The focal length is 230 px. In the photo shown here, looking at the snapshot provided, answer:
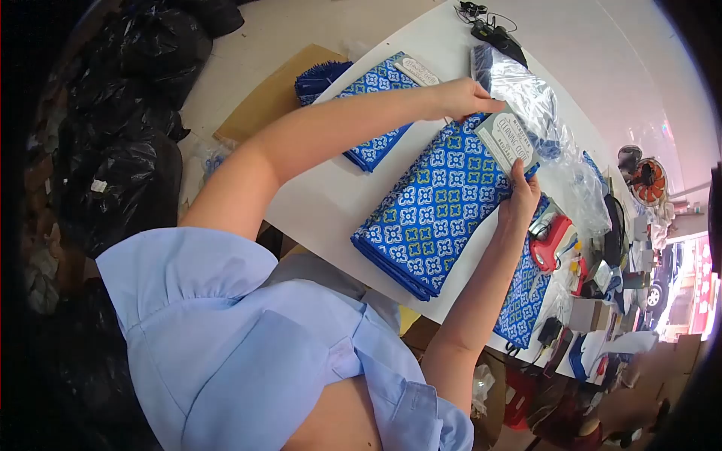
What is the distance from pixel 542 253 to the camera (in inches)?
15.26

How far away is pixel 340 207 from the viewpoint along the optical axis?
1.328 ft

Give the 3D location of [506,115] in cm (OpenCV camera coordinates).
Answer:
(19.7, -15.1, 27.0)

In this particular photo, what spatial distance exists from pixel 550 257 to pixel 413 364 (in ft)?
1.236

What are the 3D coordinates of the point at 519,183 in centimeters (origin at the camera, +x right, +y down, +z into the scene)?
(22.6, -5.4, 29.7)

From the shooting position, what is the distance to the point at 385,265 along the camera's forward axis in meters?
0.338

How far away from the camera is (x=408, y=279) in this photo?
33.5cm

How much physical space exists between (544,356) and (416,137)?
0.687 metres

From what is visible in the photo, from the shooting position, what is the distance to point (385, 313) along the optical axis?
50.2cm

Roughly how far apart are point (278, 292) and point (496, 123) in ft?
1.136

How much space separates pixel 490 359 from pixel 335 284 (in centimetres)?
85.8

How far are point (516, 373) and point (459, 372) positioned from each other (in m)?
1.475

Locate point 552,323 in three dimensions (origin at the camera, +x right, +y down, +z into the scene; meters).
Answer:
(0.486, 0.278, 0.429)

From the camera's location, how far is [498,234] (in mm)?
315

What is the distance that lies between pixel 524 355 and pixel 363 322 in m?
0.507

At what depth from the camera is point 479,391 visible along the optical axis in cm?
66.7

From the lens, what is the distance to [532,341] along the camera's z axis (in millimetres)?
450

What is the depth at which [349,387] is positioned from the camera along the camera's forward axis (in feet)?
0.559
